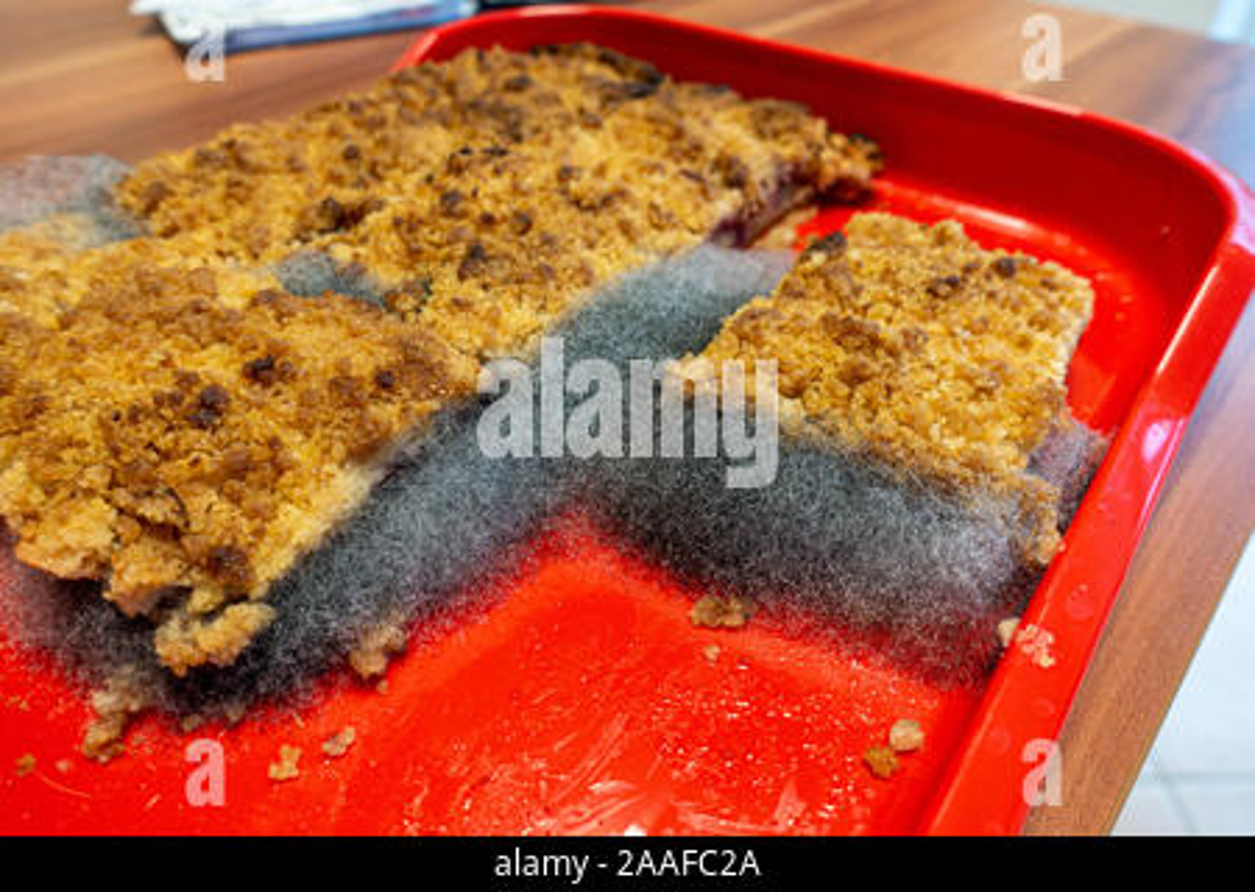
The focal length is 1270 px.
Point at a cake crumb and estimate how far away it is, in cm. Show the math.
Position in the image: (115, 714)
Opposite edges: (96, 759), (135, 670)
Size in the image = sqrt((135 - 96)^2 + (759 - 670)^2) = 97 px
Actual size: about 2.0 cm
Depth = focal length * actual size / size in the image = 1270 * 2.0 / 97 = 26.2 cm
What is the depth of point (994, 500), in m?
0.281
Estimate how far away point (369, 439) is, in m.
0.279
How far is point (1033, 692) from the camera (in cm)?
24.0
